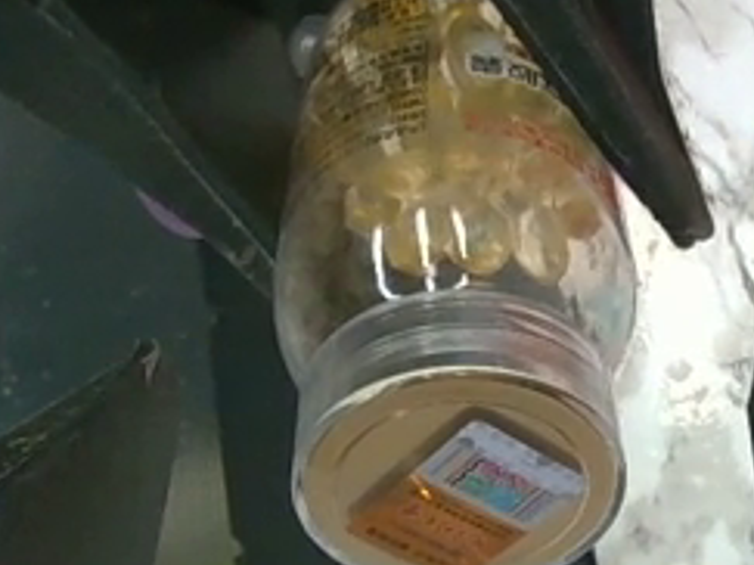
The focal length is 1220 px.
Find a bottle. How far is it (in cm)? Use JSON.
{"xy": [457, 259], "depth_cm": 14.6}
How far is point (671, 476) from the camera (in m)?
0.453
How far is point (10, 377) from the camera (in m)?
0.586
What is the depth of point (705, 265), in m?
0.461
